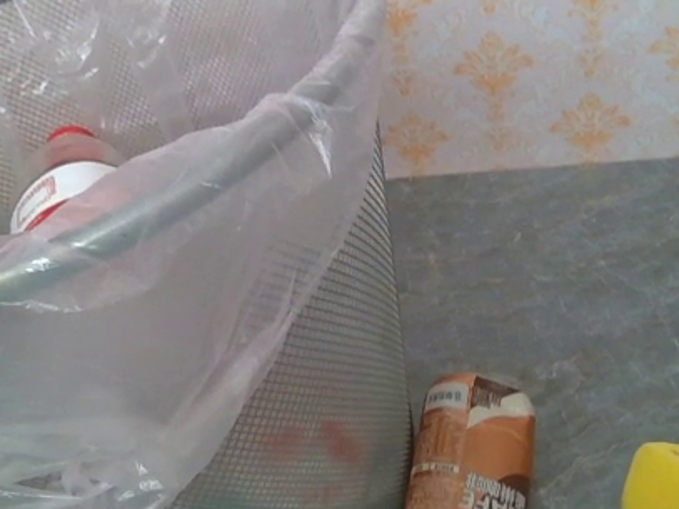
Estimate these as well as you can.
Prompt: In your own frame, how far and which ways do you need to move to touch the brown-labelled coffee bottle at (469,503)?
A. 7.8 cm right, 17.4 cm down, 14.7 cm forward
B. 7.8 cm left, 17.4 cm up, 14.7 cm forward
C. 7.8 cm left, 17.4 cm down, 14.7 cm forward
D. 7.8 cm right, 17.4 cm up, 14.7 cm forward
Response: A. 7.8 cm right, 17.4 cm down, 14.7 cm forward

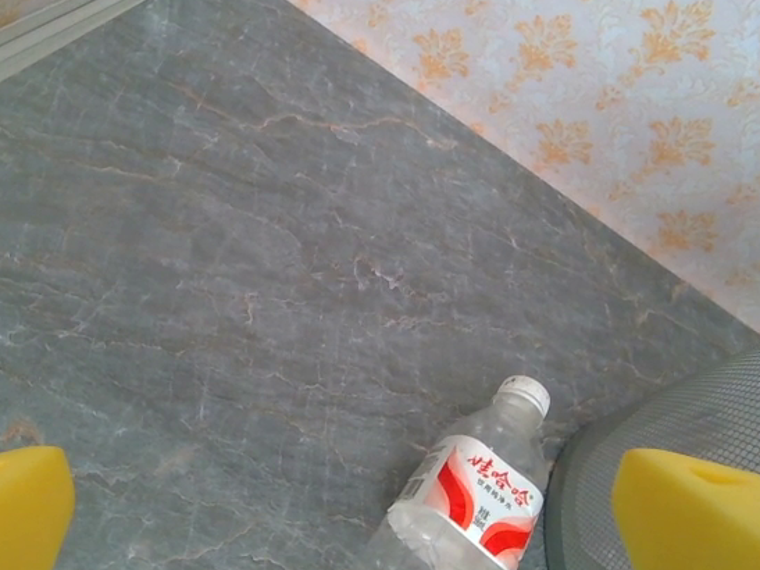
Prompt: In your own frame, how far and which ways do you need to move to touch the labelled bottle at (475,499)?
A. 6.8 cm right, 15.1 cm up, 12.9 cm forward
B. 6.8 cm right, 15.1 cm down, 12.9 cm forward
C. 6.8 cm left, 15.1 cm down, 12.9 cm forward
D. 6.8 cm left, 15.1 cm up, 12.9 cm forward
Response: B. 6.8 cm right, 15.1 cm down, 12.9 cm forward

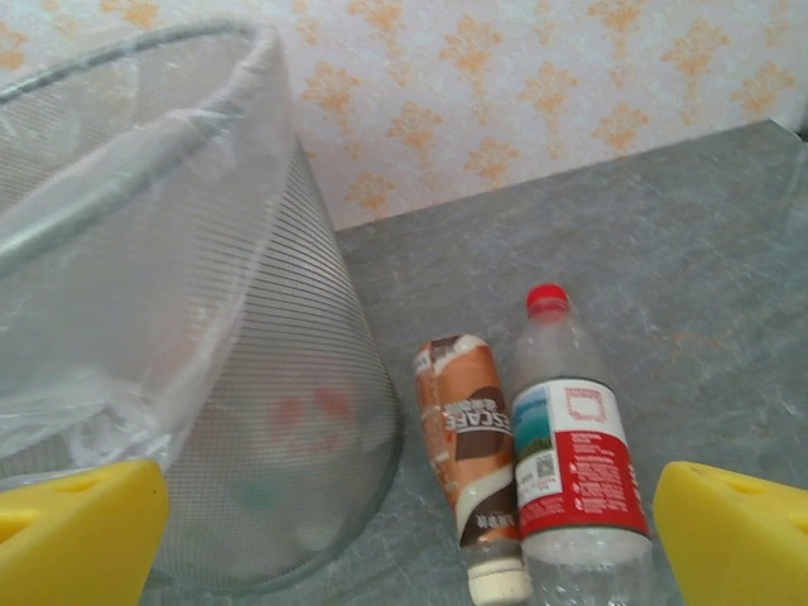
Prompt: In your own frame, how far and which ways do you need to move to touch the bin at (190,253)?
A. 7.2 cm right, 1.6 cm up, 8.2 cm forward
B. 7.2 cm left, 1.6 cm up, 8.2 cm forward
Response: B. 7.2 cm left, 1.6 cm up, 8.2 cm forward

